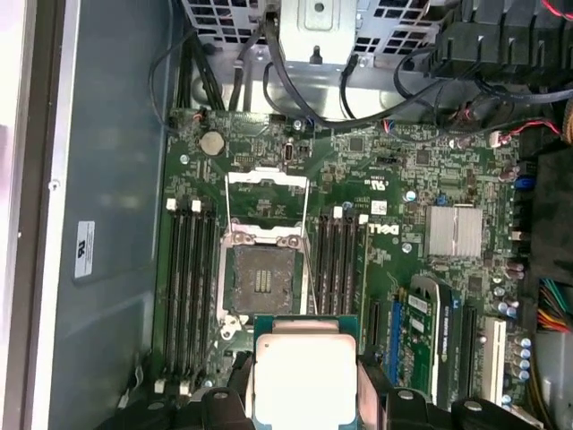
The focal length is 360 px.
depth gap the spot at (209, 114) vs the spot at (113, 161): 3.7 in
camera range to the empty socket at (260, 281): 11.8 in
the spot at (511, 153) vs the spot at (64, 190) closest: The spot at (64, 190)
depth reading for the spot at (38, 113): 6.0 in
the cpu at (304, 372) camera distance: 5.8 in
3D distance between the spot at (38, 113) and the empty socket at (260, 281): 7.8 in
